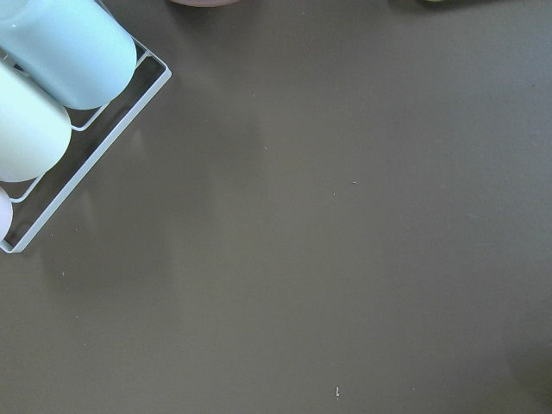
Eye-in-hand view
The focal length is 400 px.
Operator: Tell me the distance between the camera and the cup rack at [107, 145]. Measure in millimeters.
Robot: 384
Operator: Need depth of the spot at [290, 142] from the camera. Measure in millimeters.
Robot: 385
Operator: Depth to the spot at [11, 48], please. Measure in millimeters.
Robot: 267
Operator: Distance from the spot at [11, 48] to the cup rack at [107, 145], in millimeters?
Robot: 127
